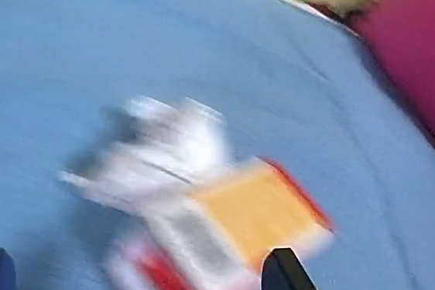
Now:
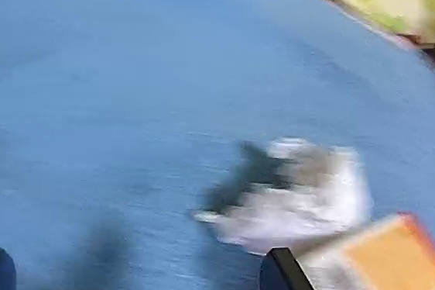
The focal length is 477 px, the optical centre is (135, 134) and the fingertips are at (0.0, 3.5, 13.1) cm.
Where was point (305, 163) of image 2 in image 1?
[159, 116]
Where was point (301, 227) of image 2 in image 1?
[158, 179]
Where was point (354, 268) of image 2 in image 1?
[208, 215]
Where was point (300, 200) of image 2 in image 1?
[157, 153]
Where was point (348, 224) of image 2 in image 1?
[203, 172]
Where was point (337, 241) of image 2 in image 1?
[193, 190]
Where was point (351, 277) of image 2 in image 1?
[205, 224]
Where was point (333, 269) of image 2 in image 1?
[184, 217]
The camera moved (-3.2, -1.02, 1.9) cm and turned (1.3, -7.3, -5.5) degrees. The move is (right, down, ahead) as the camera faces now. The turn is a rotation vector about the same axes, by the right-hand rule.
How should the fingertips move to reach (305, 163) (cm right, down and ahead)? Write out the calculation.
In image 1: (159, 116)
Lens distortion: too large to triangulate
Depth by eye ≈ 19.9 cm
Right of the camera ≈ 7.4 cm
Down from the camera ≈ 1.3 cm
From the fingertips = (right, down, depth) - fingertips = (7.4, 1.3, 19.9) - (0.0, 3.5, 13.1) = (7.4, -2.2, 6.8) cm
Would the fingertips close on that exact spot? no
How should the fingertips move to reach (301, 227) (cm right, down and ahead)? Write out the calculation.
In image 1: (158, 179)
Lens distortion: too large to triangulate
Depth by eye ≈ 16.9 cm
Right of the camera ≈ 6.3 cm
Down from the camera ≈ 3.5 cm
From the fingertips = (right, down, depth) - fingertips = (6.3, 3.5, 16.9) - (0.0, 3.5, 13.1) = (6.3, 0.0, 3.8) cm
Would the fingertips close on that exact spot? no
